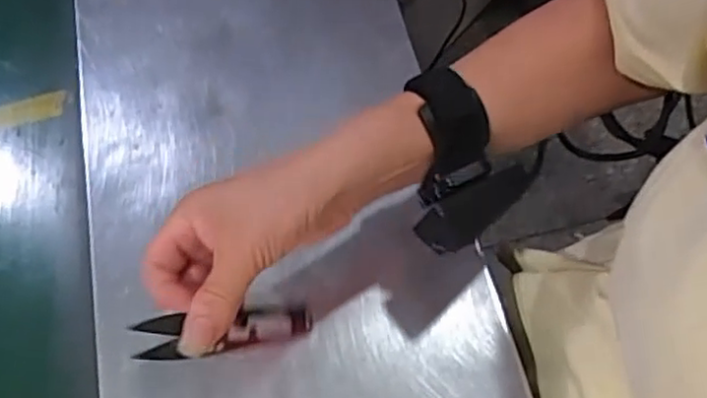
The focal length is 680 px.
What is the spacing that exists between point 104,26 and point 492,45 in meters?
0.333

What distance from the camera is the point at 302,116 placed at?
55.3 centimetres

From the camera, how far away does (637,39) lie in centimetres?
34.2

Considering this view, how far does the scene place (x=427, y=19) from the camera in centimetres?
118.5

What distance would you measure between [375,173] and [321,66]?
0.227 meters

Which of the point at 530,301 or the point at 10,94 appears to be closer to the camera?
the point at 530,301

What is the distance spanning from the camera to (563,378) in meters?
0.421

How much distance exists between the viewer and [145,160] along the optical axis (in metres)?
0.529

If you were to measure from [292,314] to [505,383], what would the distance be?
5.93 inches

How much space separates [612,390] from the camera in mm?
384

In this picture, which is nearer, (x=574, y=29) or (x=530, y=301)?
(x=574, y=29)

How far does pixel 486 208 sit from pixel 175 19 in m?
0.331

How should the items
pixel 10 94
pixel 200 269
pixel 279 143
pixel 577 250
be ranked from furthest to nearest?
pixel 10 94 > pixel 279 143 > pixel 577 250 > pixel 200 269

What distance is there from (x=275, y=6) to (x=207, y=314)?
345mm

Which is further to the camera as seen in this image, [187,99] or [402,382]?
[187,99]

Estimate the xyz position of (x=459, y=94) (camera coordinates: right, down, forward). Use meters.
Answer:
(0.057, -0.056, 0.366)

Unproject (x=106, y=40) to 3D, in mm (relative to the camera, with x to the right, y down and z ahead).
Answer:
(-200, -128, 555)

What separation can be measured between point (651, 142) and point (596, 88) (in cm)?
7.8

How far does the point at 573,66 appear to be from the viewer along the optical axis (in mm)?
389

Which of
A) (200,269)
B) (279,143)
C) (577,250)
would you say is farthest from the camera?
(279,143)

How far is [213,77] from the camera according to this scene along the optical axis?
56.3cm

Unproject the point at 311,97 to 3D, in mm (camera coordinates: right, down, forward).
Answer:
(-34, -83, 557)

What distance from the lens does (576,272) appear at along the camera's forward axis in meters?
0.441
